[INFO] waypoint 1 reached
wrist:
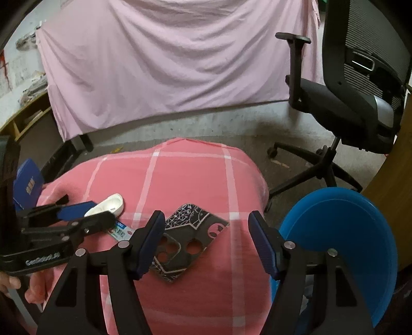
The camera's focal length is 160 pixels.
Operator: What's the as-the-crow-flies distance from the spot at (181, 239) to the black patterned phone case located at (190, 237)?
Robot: About 0.8cm
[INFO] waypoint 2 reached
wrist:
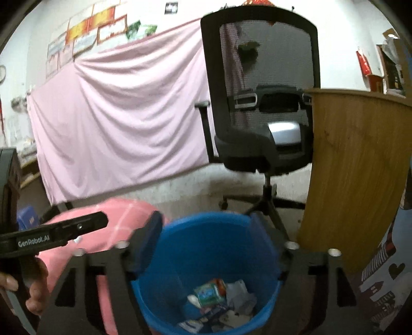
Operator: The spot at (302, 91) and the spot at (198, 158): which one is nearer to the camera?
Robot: The spot at (302, 91)
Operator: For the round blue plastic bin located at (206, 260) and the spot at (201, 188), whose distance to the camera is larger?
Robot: The spot at (201, 188)
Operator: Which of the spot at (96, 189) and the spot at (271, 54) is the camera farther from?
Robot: The spot at (96, 189)
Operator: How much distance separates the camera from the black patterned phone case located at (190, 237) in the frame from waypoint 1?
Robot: About 12.6cm
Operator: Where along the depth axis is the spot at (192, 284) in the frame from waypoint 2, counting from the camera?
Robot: About 35.4cm
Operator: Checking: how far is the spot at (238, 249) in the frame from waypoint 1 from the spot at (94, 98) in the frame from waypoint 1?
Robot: About 117.5cm
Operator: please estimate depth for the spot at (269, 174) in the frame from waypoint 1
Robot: About 80.7cm
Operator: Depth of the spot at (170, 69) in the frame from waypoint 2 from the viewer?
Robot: About 86.2cm
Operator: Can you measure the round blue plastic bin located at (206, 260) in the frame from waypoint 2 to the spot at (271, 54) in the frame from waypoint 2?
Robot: About 61.9cm
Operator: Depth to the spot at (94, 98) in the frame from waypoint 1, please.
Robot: About 79.4cm
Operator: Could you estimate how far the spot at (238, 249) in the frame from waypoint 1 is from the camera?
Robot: About 12.0cm
